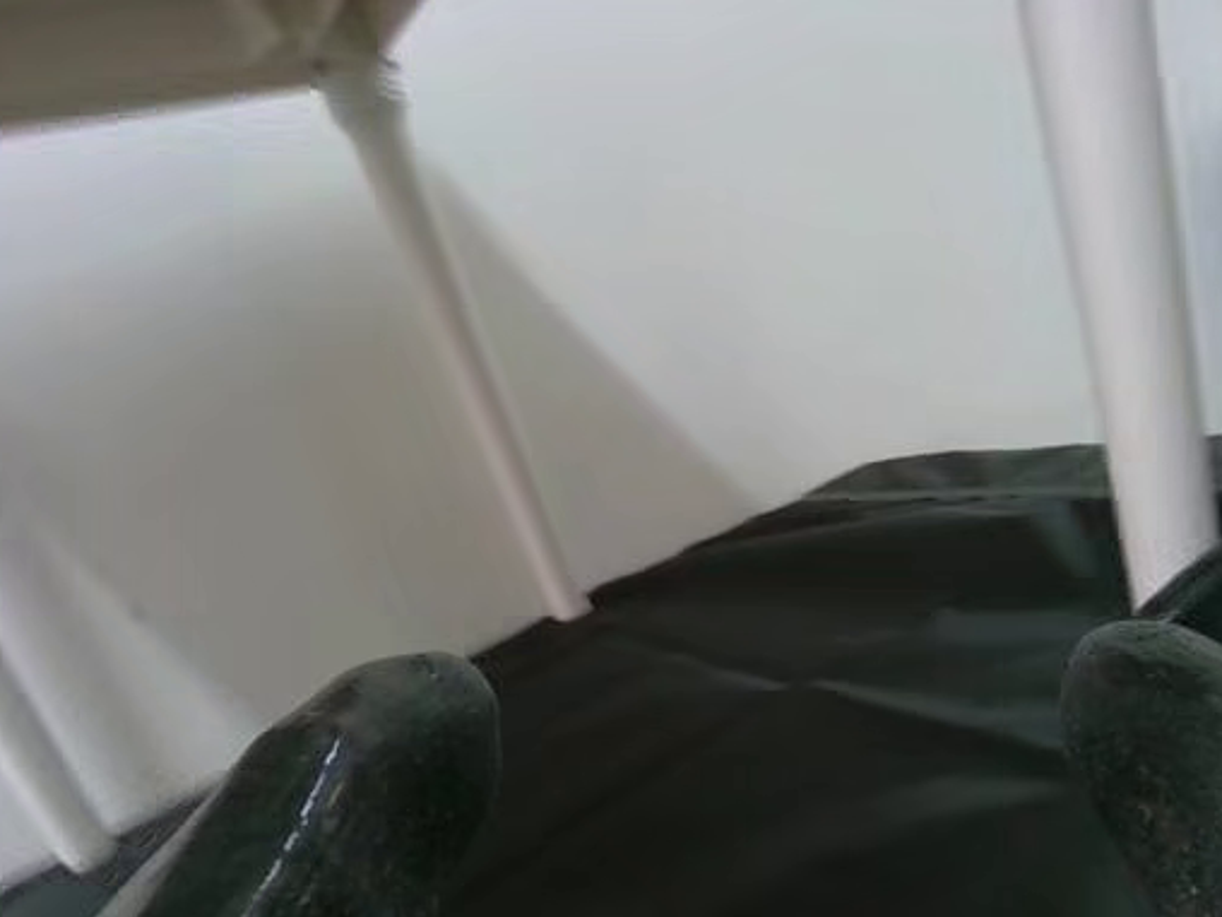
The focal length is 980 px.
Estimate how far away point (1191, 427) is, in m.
0.306
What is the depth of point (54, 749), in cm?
56.2
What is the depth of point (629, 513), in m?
0.795
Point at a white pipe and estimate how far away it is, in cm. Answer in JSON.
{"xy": [362, 90], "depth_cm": 57.9}
